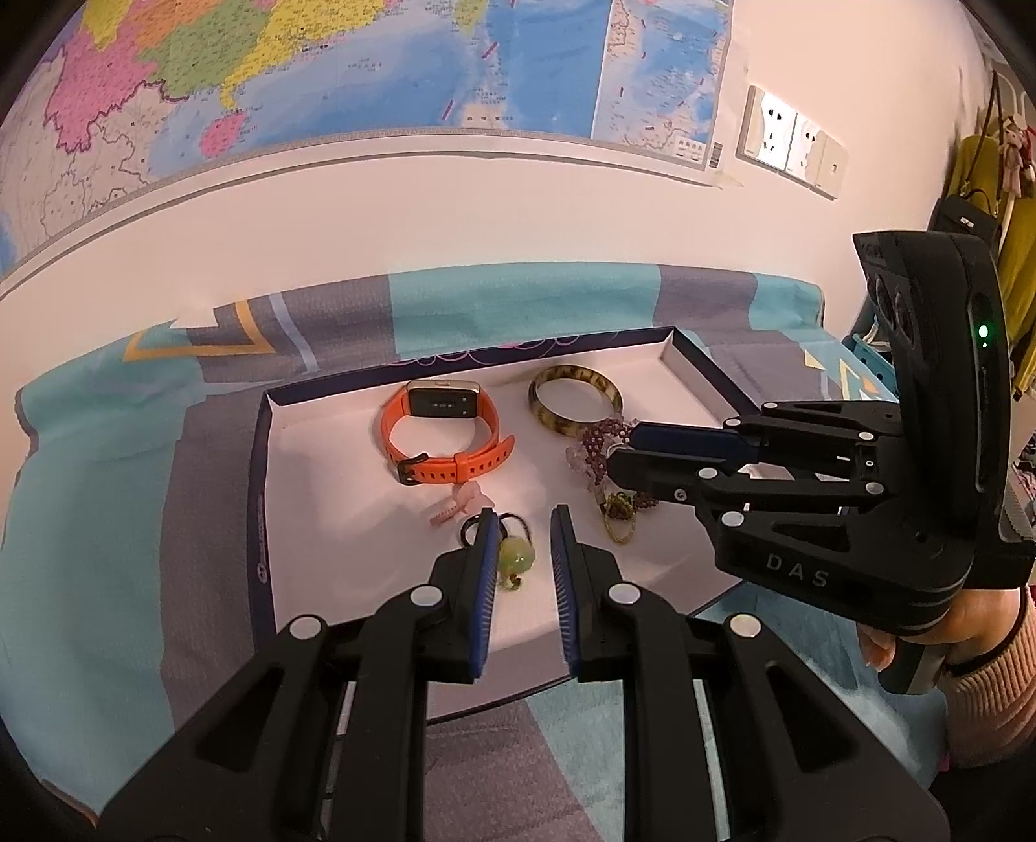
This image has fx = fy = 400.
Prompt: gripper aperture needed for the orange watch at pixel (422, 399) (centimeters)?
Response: 6.5 cm.

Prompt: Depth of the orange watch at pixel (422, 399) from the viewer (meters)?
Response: 0.225 m.

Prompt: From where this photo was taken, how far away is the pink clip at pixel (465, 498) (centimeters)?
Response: 19.3 cm.

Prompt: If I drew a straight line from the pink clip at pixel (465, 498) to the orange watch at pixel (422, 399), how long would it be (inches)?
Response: 2.6 in.

